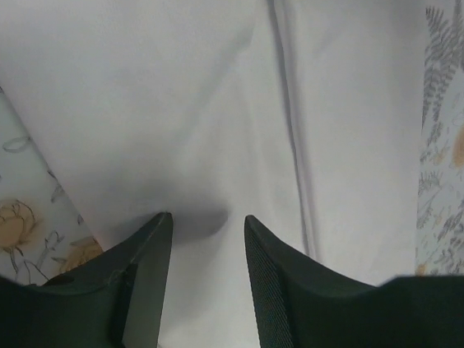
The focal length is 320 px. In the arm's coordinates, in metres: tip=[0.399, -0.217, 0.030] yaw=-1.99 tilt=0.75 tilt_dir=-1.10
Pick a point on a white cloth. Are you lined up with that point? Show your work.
White cloth: pixel (144, 87)
Spot straight below the gripper: (193, 212)
Offset right in the image: about -0.023 m
Offset up in the image: about 0.059 m
Image right, in the arm's axes = (cos(yaw), sin(yaw)) = (cos(-1.99), sin(-1.99)) = (-0.407, -0.913)
Image up, in the arm's axes = (-sin(yaw), cos(yaw)) = (0.913, -0.407)
Move = offset right * image right + offset up * image up = -0.023 * (-0.407, -0.913) + 0.059 * (0.913, -0.407) = (0.063, -0.003) m
New position = tip + move = (0.399, -0.217) + (0.063, -0.003) = (0.462, -0.220) m
Distance to move = sqrt(0.063^2 + (-0.003)^2) = 0.063 m
Lined up (within 0.02 m)? 0.063 >= 0.02, so no
